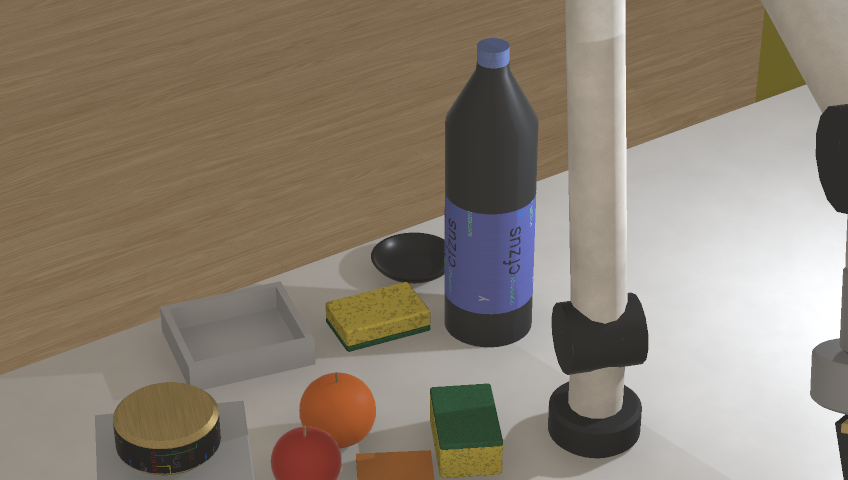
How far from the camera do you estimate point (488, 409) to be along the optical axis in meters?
1.803

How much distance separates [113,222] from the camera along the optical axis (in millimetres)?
3730

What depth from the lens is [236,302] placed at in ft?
6.499

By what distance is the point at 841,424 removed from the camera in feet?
3.832

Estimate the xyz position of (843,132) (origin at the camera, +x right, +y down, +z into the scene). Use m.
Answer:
(0.247, -0.063, 1.164)

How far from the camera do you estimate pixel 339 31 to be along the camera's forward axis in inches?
172.98

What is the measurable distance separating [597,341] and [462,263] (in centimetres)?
21.2

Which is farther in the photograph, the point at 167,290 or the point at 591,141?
the point at 167,290

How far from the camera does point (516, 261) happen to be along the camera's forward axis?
74.97 inches

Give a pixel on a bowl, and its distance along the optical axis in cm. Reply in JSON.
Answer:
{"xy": [410, 257], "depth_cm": 207.9}

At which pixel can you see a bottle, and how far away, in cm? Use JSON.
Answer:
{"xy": [490, 204], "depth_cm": 186.0}

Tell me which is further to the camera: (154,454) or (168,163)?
(168,163)

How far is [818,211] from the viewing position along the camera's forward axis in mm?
2161

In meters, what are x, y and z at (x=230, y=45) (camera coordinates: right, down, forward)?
(-0.425, -0.427, 4.338)

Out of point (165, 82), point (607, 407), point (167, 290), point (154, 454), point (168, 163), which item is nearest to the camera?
point (154, 454)

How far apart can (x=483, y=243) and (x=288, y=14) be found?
2.656m

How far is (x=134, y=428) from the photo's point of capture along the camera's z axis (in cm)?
157.2

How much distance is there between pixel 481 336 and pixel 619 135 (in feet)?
1.097

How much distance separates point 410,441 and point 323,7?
2.771m
